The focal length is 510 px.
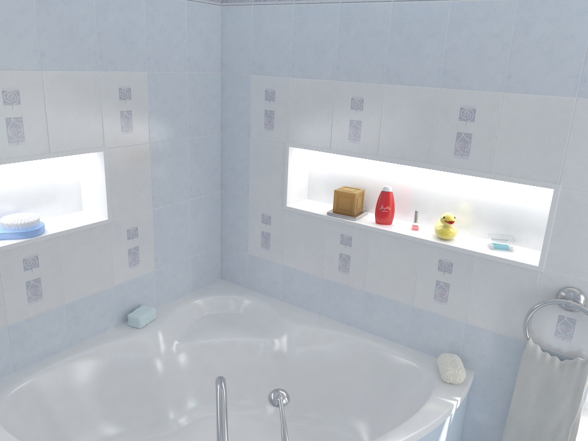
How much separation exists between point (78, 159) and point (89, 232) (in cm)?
36

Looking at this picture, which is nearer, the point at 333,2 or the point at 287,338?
the point at 333,2

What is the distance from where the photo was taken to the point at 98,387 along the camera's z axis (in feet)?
7.63

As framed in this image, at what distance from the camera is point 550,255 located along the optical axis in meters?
2.00

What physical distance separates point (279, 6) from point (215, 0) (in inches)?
15.0

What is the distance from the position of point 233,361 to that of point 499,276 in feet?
4.48

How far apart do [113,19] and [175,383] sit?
5.61ft

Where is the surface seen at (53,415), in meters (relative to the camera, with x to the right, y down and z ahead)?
(-1.02, 0.83, 2.16)

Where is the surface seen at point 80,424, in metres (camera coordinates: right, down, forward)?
(-0.94, 0.90, 2.25)

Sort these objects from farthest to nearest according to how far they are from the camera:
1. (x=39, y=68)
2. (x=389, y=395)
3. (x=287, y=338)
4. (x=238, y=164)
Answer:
(x=238, y=164), (x=287, y=338), (x=389, y=395), (x=39, y=68)

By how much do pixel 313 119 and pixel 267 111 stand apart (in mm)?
285

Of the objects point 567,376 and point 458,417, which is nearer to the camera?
point 567,376

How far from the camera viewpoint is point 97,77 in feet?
7.10

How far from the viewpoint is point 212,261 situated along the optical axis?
3024 mm

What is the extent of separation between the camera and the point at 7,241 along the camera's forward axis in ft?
6.66

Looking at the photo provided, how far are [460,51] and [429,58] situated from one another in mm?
126

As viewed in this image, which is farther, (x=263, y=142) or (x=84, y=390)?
(x=263, y=142)

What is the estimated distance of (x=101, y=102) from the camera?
2207mm

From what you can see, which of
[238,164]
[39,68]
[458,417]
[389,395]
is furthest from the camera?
[238,164]

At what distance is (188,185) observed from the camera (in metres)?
2.73

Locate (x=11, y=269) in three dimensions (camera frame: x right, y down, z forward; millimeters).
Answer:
(-1129, 196, 2033)

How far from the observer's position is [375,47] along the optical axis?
223 cm

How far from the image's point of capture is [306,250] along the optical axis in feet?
8.84
